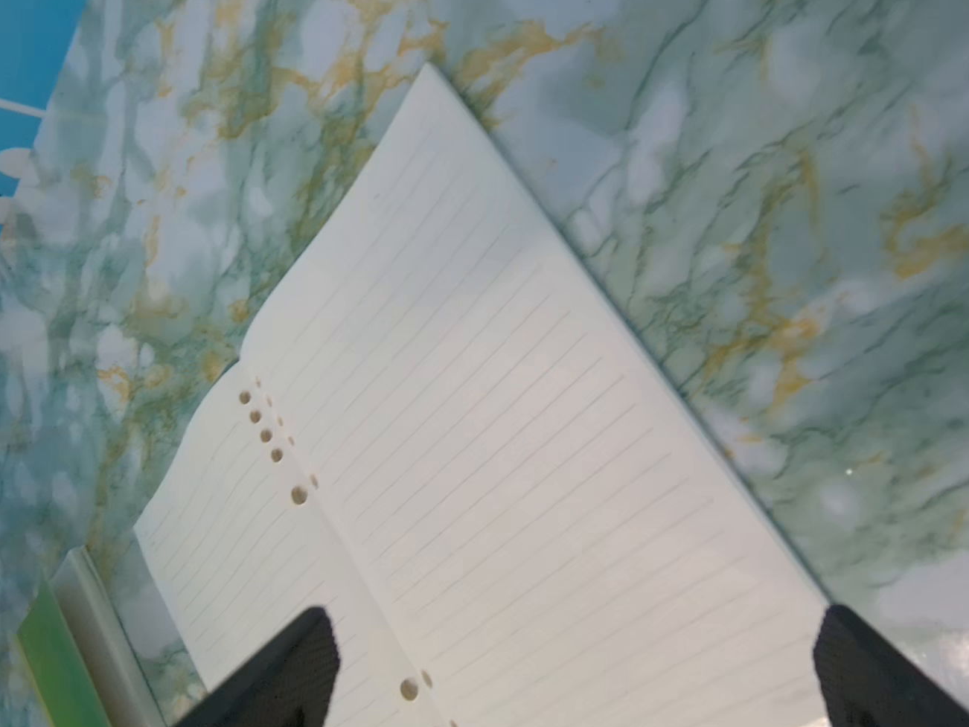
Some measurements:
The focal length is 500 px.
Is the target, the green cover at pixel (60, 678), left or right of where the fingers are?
The answer is left.

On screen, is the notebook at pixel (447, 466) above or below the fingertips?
The notebook at pixel (447, 466) appears above the fingertips in the image.

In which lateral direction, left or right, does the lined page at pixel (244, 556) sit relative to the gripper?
I'd say left.

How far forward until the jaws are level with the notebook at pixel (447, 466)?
Roughly 7.8 centimeters ahead of the tips.

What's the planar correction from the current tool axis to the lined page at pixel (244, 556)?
You'd move 14.5 centimeters to the left and 9.4 centimeters down.

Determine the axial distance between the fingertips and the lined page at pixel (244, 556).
That'd be 10.3 centimeters.

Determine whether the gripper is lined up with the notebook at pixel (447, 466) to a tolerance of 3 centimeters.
No.

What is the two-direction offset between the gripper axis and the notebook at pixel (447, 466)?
The sideways and vertical offset from the gripper's axis to the notebook at pixel (447, 466) is 3.9 centimeters to the left and 2.5 centimeters down.

